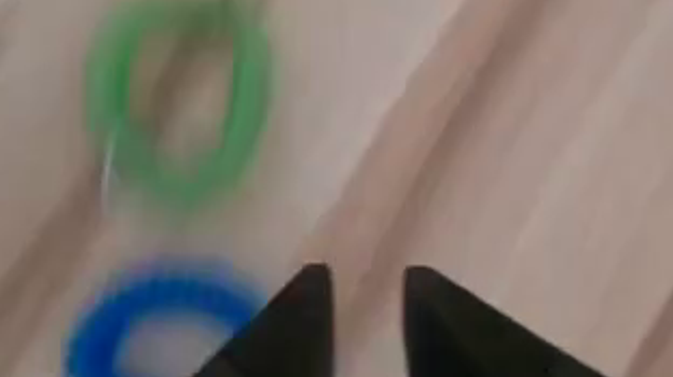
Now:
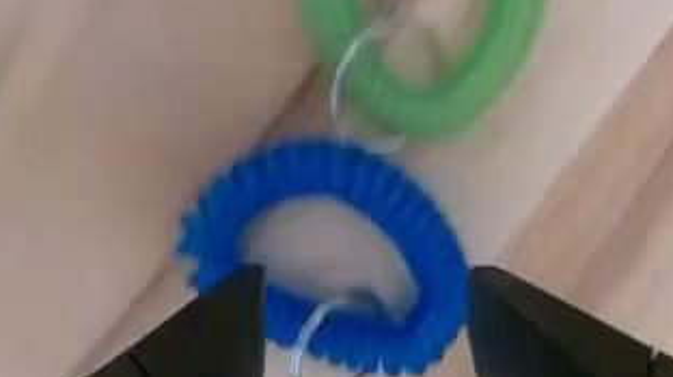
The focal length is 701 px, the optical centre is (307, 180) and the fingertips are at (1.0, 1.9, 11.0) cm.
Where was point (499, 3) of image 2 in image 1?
[235, 97]
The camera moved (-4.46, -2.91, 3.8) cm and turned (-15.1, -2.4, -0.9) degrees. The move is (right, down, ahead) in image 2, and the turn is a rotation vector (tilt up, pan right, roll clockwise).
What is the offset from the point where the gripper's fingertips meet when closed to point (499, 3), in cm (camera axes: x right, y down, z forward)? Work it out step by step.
Same point in image 1: (235, 97)
Lens distortion: small
Corrected for the turn = (235, 97) rotated by (15.1, 2.4, 0.9) degrees = (264, -101)
Shift in x = 264 - 499 = -235 px
Pixels from centre = 264 - 307 = -43 px
Depth = (focal length * move right - pixels from centre * move ahead) / shift = (701 * (-4.46) - (-43) * 3.8) / (-235) = (-3126.46 - (-163.4)) / (-235) = -2963.06 / (-235) = 12.6 cm
Right of the camera = (x - centre x) * depth / focal length = (499 - 307) * 12.6 / 701 = 3.5 cm
Down from the camera = (y - centre y) * depth / focal length = (3 - 180) * 12.6 / 701 = -3.2 cm
From the fingertips = (right, down, depth) - fingertips = (3.5, -3.2, 12.6) - (1.0, 1.9, 11.0) = (2.5, -5.1, 1.6) cm
Is that point where the fingertips would close? no
